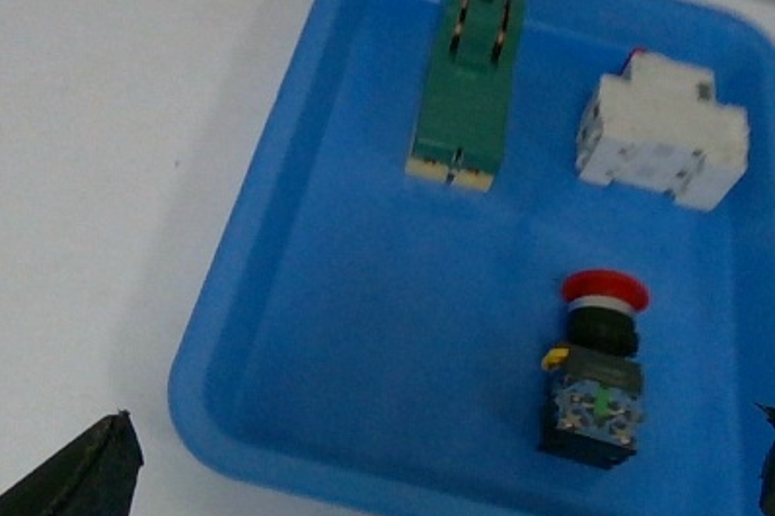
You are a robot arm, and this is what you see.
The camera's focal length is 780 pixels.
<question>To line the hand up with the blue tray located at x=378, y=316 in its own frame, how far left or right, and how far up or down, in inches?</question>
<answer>Left by 0.2 inches, then down by 4.9 inches.</answer>
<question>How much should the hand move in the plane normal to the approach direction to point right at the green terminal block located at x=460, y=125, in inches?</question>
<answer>Right by 1.3 inches, then down by 2.4 inches.</answer>
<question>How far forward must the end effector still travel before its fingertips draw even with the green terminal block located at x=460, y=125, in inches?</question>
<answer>Approx. 10.9 inches.</answer>
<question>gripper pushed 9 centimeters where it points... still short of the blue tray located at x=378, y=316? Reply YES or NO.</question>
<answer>YES.</answer>
